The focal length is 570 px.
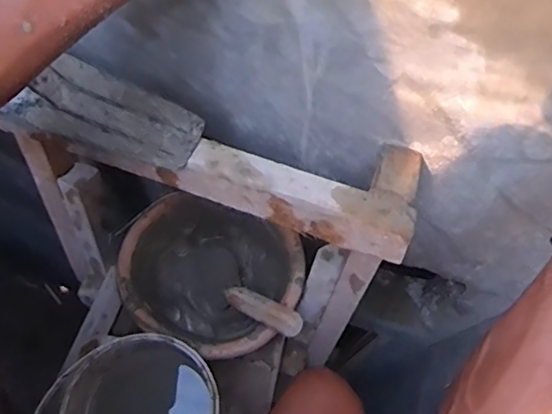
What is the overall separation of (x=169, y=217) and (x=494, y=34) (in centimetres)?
56.5

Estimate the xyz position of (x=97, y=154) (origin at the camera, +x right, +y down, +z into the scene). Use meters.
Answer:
(-0.198, -0.058, 0.630)

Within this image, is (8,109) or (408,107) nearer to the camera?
(408,107)

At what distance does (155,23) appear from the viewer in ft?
1.771

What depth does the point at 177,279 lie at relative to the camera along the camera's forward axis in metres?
0.897

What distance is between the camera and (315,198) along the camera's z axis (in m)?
0.567

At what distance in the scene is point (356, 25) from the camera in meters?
0.444

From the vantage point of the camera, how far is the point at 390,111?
544mm

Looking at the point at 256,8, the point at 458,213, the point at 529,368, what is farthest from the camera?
the point at 458,213

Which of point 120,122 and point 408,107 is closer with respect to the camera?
point 408,107

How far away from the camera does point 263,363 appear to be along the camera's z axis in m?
0.887

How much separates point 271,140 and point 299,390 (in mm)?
291

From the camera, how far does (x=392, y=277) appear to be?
4.397 ft

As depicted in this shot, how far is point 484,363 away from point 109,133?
0.409 m

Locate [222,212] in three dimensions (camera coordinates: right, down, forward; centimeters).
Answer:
(-8.2, 0.9, 87.5)

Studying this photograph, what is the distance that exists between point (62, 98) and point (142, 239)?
28.8 cm

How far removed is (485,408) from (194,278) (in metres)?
0.581

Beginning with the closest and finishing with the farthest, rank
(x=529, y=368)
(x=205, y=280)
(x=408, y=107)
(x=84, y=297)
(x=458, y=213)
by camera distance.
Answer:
1. (x=529, y=368)
2. (x=408, y=107)
3. (x=458, y=213)
4. (x=205, y=280)
5. (x=84, y=297)

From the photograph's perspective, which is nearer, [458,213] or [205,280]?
[458,213]

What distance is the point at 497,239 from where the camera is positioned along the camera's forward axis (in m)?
0.718

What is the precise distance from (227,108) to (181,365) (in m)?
0.820

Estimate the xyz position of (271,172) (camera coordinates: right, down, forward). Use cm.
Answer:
(-0.4, -3.6, 58.8)

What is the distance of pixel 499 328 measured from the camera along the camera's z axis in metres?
0.412
